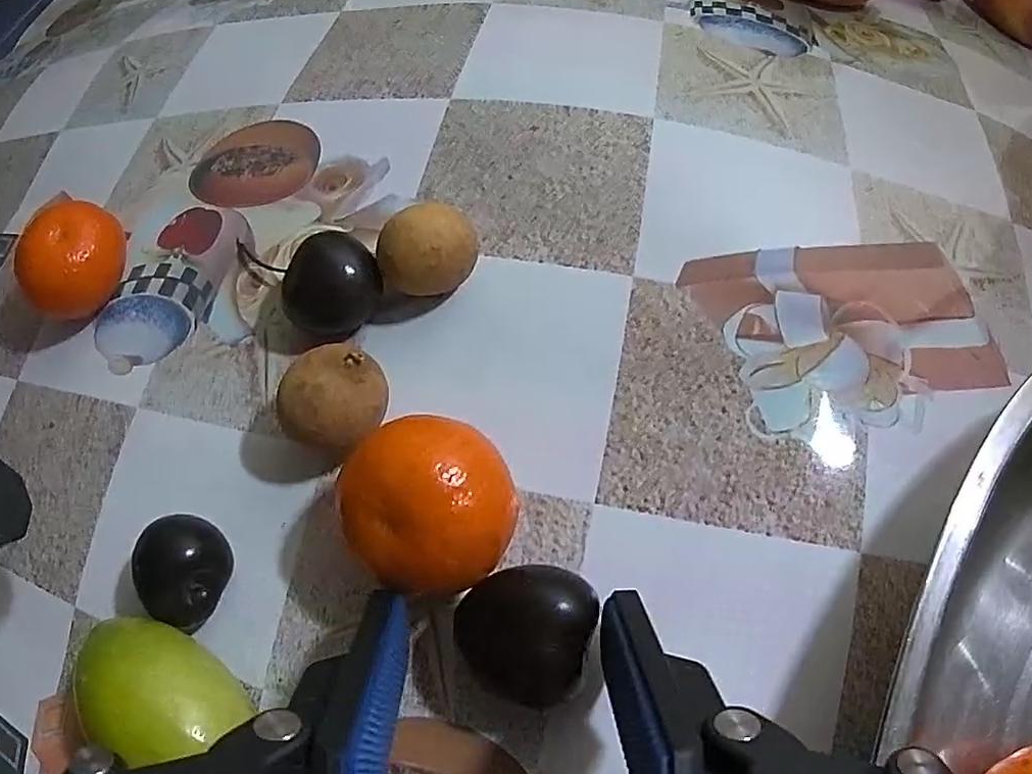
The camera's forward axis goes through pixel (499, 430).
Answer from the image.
(1) Camera-frame coordinates of the brown longan (x right, y up, z forward), in cm?
Solution: (-3.6, 1.1, 13.3)
